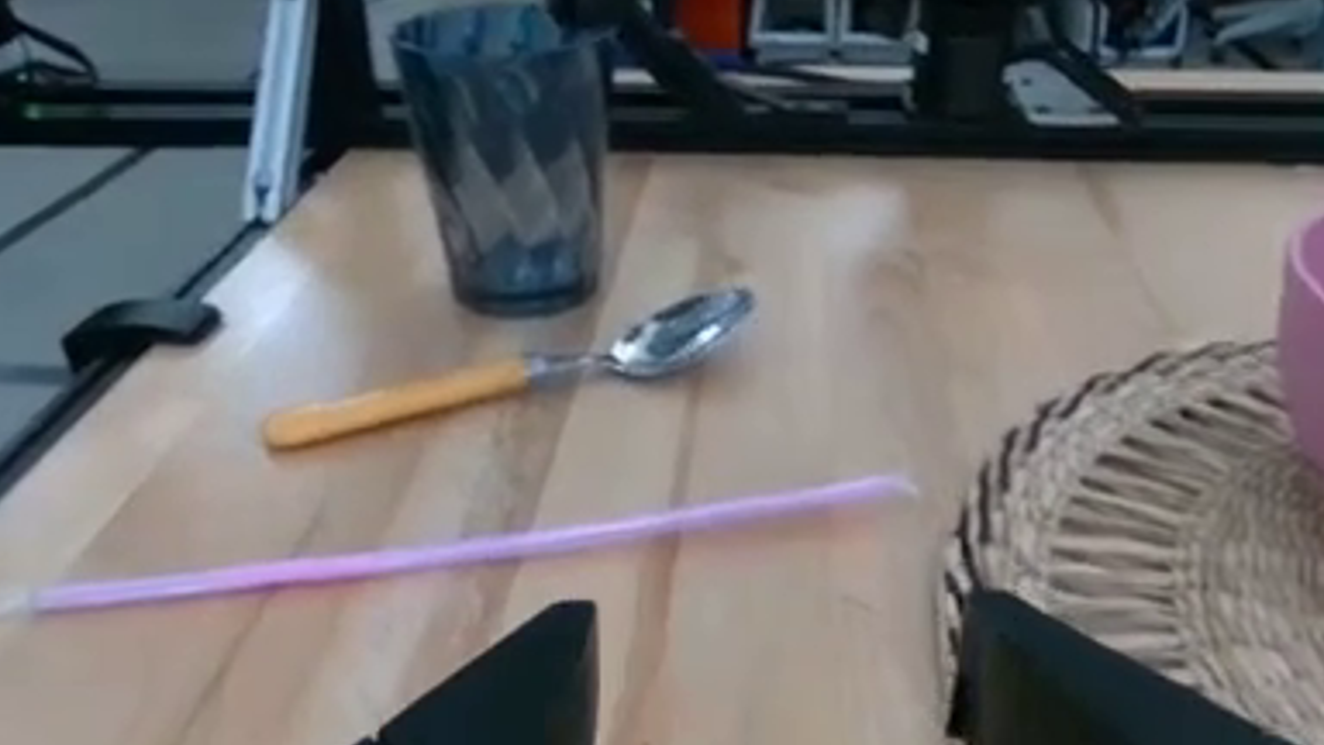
If you measured the dark ribbed cup at (505,77) with a tape, what would you get along its longest side?
(A) 12.9 cm
(B) 5.3 cm
(C) 8.3 cm
(D) 20.0 cm

(A) 12.9 cm

Depth-wise, the pink straw at (291,574) or the dark ribbed cup at (505,77): which comes first?
(A) the dark ribbed cup
(B) the pink straw

(B) the pink straw

How wide does the dark ribbed cup at (505,77) measure?
(A) 15.0 cm
(B) 3.7 cm
(C) 7.4 cm
(D) 1.8 cm

(C) 7.4 cm

Find the real distance, not the image one, between the orange handle at (298,425) and the dark ribbed cup at (505,77).
(A) 6.9 cm
(B) 33.3 cm
(C) 15.2 cm

(C) 15.2 cm

how far away is the orange handle at (298,425) from the camera in this shot
(A) 40.1 cm
(B) 19.7 cm

(A) 40.1 cm

